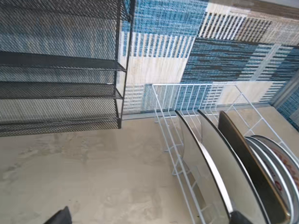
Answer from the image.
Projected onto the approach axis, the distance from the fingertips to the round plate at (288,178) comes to 16.6 cm.
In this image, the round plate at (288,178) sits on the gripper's right.
